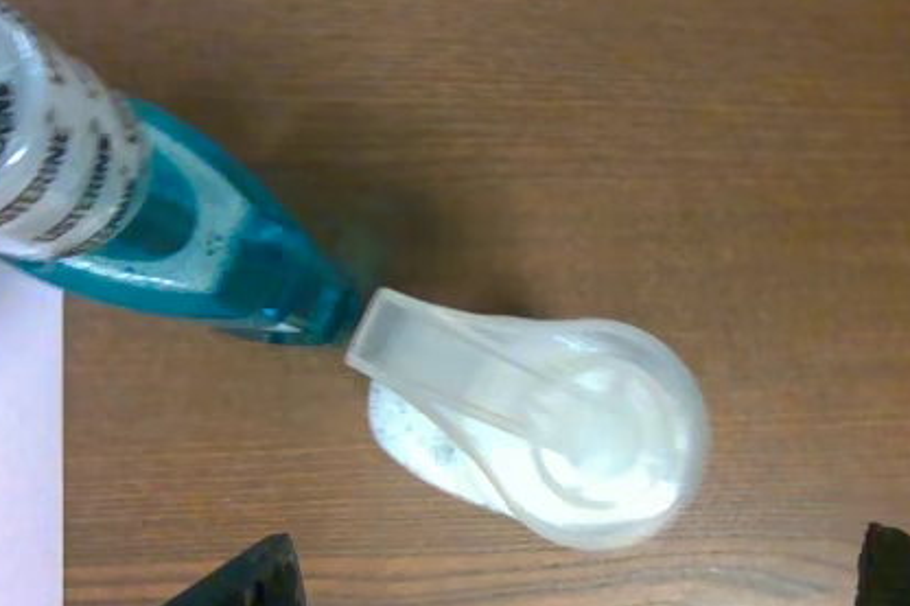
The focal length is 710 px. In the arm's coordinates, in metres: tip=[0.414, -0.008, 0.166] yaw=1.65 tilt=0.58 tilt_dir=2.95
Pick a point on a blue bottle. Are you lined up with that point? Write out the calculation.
Blue bottle: pixel (44, 165)
Spot straight below the gripper: (504, 508)
Offset right in the image: about -0.069 m
Offset up in the image: about 0.054 m
Image right, in the arm's axes = (cos(yaw), sin(yaw)) = (cos(1.65), sin(1.65)) = (-0.079, 0.997)
Image up, in the arm's axes = (-sin(yaw), cos(yaw)) = (-0.997, -0.079)
Move = offset right * image right + offset up * image up = -0.069 * (-0.079, 0.997) + 0.054 * (-0.997, -0.079) = (-0.048, -0.073) m
Goal = tip + move = (0.414, -0.008) + (-0.048, -0.073) = (0.366, -0.081) m
Length of the move = sqrt((-0.048)^2 + (-0.073)^2) = 0.087 m
Lined up (within 0.02 m)? 0.087 >= 0.02, so no
